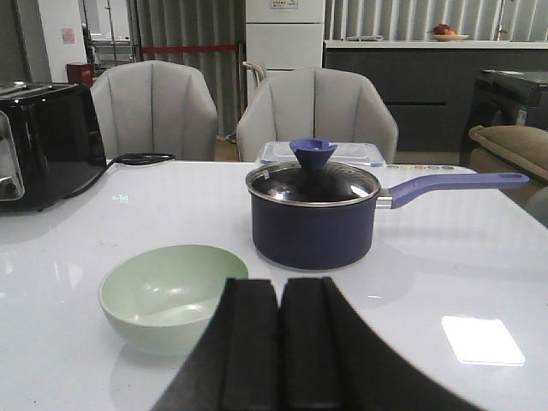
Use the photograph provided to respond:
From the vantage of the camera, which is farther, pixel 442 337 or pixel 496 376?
pixel 442 337

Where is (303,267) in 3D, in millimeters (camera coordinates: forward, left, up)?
(506, -39, -86)

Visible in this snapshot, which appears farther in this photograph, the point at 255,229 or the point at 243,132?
the point at 243,132

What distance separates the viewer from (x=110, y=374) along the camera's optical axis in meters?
0.357

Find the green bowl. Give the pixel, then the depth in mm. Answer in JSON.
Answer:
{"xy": [169, 295], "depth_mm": 448}

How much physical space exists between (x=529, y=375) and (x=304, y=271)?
0.240 metres

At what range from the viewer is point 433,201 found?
709mm

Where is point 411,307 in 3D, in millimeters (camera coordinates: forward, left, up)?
(442, -146, -117)

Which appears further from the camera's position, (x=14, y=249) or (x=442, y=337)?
(x=14, y=249)

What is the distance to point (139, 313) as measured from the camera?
1.386 feet

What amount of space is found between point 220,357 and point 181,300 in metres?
0.386

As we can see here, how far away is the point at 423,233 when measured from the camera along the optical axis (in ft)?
1.975

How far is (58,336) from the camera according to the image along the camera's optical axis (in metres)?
0.401

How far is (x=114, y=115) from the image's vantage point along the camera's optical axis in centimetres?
152.1

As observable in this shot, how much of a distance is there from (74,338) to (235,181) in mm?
448

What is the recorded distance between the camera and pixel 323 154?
52.0cm

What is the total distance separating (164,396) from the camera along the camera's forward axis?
0.071m

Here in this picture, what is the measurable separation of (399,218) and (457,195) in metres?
0.156

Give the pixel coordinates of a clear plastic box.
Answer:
(361, 152)
